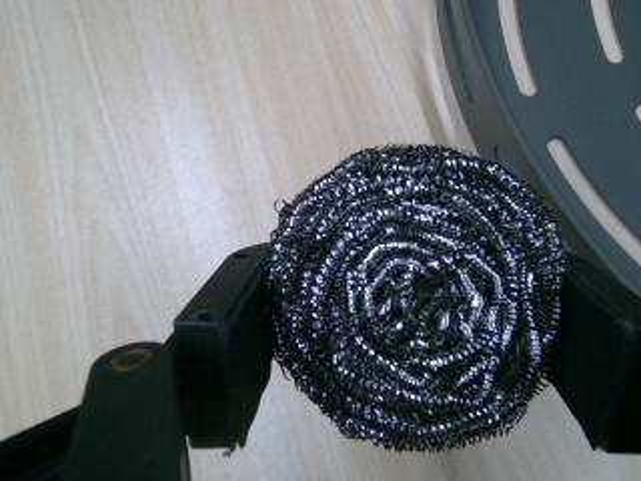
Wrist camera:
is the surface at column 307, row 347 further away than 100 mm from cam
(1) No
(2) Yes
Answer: 1
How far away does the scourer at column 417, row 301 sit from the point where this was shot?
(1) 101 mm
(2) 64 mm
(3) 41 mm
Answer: 2
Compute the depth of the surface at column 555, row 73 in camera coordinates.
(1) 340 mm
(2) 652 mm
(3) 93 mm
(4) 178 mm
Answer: 4
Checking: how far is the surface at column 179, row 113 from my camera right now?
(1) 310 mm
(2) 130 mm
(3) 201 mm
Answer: 3
